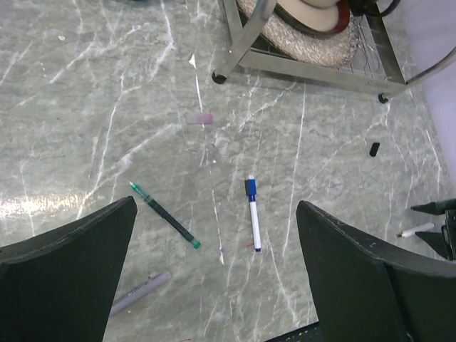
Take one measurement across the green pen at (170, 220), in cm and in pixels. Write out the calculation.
True size ≈ 12.1 cm
Edges: (129, 181), (198, 246)
Apparent size = √((198 − 129)² + (246 − 181)²) = 95 px
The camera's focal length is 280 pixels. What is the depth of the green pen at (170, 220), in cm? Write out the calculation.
Distance = focal length × true size ÷ apparent size = 280 × 12.1 ÷ 95 = 35.7 cm
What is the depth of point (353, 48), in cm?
50.7
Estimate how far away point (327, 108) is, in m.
0.526
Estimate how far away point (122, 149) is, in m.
0.357
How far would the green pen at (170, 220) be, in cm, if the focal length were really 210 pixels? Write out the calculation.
Distance = focal length × true size ÷ apparent size = 210 × 12.1 ÷ 95 = 26.7 cm
